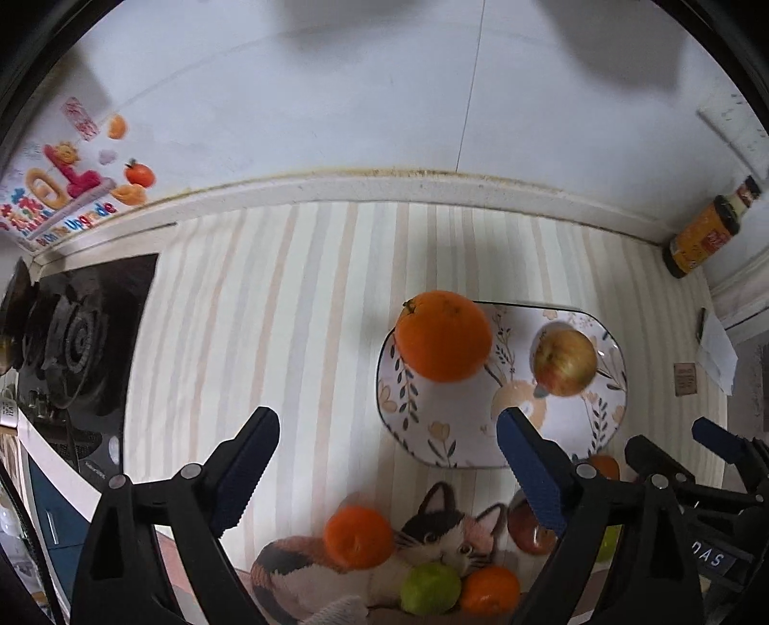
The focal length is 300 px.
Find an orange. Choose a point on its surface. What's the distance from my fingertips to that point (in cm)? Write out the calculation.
Where the fingertips would meet: at (385, 403), depth ≈ 13.1 cm
Orange: at (441, 328), depth ≈ 21.8 cm
Ahead = object depth - fingertip depth = 21.8 - 13.1 = 8.7 cm
Right of the fingertips ≈ 4.2 cm
Down from the fingertips ≈ -3.3 cm
Distance = √(ahead² + right² + down²) = √(8.7² + 4.2² + (-3.3)²) = 10.2 cm
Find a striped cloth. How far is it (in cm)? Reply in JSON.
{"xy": [276, 306], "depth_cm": 32.1}
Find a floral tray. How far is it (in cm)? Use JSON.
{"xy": [444, 424], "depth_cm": 26.8}
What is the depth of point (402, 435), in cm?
24.9
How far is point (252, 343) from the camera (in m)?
0.309
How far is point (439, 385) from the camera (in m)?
0.280
